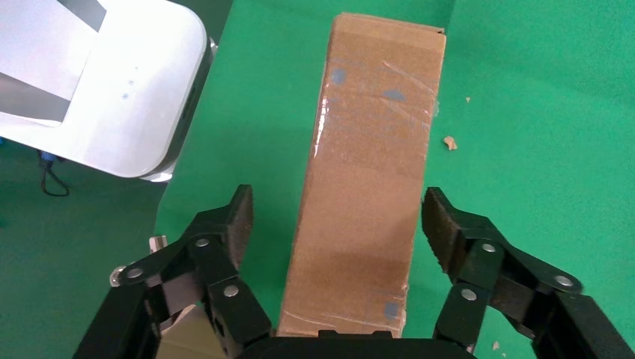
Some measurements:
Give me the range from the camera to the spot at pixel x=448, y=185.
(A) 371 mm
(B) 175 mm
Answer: (A)
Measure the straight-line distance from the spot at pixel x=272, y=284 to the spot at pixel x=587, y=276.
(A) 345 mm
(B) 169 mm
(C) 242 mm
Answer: (A)
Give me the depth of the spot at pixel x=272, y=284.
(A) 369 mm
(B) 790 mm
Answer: (A)
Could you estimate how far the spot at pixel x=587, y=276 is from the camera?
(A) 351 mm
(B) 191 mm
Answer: (A)
